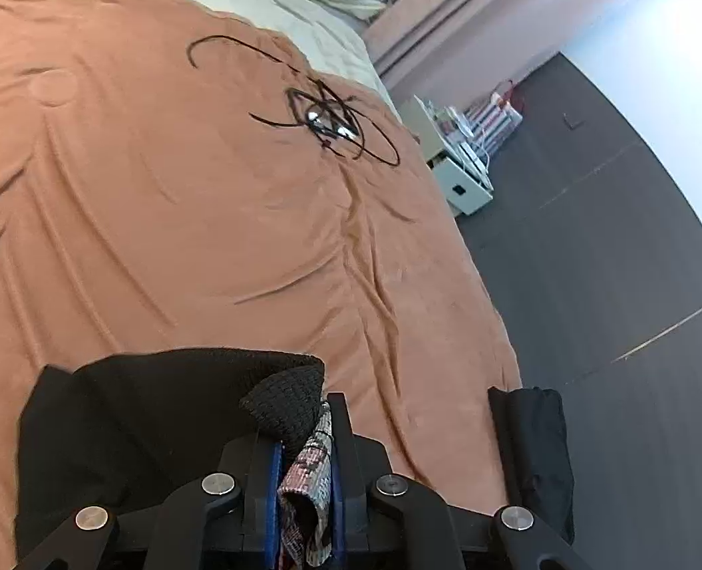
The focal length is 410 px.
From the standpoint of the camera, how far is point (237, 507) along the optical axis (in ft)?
0.232

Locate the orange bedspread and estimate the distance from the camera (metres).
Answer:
(30, 169), 0.247 metres

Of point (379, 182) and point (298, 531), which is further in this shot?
point (379, 182)

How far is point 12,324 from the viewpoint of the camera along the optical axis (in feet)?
0.642

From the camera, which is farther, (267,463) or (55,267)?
(55,267)

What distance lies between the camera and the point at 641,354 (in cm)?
116.8

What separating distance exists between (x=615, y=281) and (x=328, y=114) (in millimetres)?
1229

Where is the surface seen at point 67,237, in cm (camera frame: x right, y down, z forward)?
(-20.9, -3.7, 25.2)

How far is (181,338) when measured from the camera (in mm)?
290

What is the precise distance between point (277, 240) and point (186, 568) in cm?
38.8

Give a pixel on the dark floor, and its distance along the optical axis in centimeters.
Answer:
(629, 270), 126.0 centimeters

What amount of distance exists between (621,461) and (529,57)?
5.397 ft

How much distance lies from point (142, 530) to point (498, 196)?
71.46 inches

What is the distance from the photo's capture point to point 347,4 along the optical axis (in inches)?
49.96

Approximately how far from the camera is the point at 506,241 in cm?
162.8

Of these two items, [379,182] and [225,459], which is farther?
[379,182]

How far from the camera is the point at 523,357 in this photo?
4.830ft

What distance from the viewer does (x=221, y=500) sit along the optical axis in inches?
2.70

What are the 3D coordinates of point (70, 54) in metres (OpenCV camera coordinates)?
(-0.290, -0.254, 0.312)
